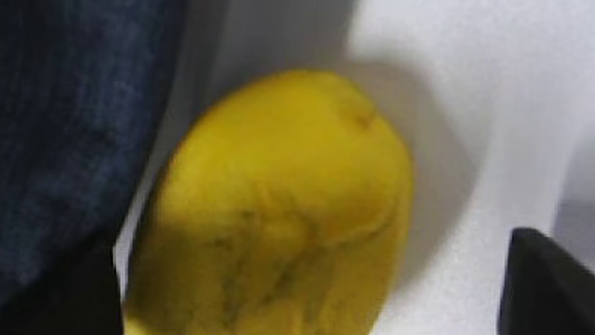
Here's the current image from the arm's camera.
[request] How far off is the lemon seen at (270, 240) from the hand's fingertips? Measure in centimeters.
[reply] About 0.9 cm.
